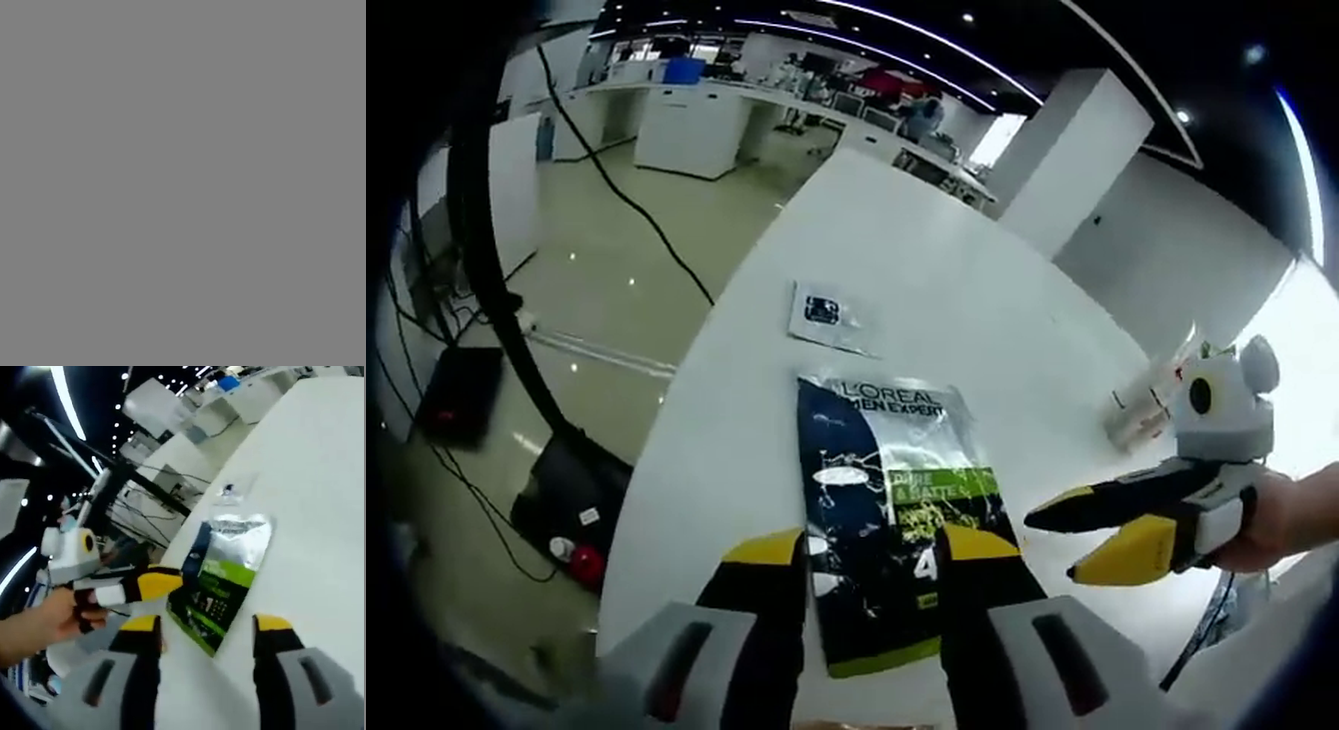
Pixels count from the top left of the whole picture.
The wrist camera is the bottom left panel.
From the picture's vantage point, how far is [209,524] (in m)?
0.23

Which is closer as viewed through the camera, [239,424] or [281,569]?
[281,569]

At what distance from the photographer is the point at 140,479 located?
0.51 meters

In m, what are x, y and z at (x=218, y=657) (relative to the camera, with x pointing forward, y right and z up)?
(0.125, 0.031, -0.107)

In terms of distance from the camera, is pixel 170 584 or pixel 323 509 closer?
pixel 323 509

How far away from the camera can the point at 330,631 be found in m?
0.06

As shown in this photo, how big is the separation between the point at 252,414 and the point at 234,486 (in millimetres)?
2652

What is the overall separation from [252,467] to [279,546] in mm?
156

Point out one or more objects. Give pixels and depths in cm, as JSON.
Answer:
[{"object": "sachet", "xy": [228, 490], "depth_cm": 23.5}, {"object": "pouch", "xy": [224, 578], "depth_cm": 16.4}]

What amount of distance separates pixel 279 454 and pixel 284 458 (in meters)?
0.02

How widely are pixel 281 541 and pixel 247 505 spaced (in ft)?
0.25

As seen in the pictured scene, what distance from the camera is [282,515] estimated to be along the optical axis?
141 millimetres

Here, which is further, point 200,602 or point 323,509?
point 200,602

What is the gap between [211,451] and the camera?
246.7 cm

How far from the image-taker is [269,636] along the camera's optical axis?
71 millimetres

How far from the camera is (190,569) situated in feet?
0.69

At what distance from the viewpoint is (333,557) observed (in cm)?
8.4

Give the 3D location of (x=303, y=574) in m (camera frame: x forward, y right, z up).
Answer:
(0.101, 0.098, -0.022)
